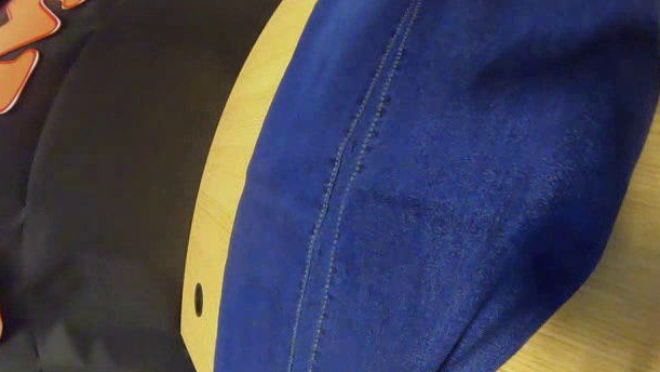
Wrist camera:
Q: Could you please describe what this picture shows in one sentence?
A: A piece of blue denim-like fabric with a stitched seam lies on a light wooden surface, next to a black area with some orange pieces at the top left corner.
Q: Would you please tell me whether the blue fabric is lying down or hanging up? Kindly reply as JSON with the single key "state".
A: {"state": "lying down"}
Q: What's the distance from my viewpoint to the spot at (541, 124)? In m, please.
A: 0.11 metres
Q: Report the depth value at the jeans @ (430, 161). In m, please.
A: 0.15 metres
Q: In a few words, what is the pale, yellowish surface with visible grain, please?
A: A wooden tabletop
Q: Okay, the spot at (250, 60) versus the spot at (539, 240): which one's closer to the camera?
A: The spot at (539, 240)
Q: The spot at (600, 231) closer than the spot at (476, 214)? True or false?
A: True
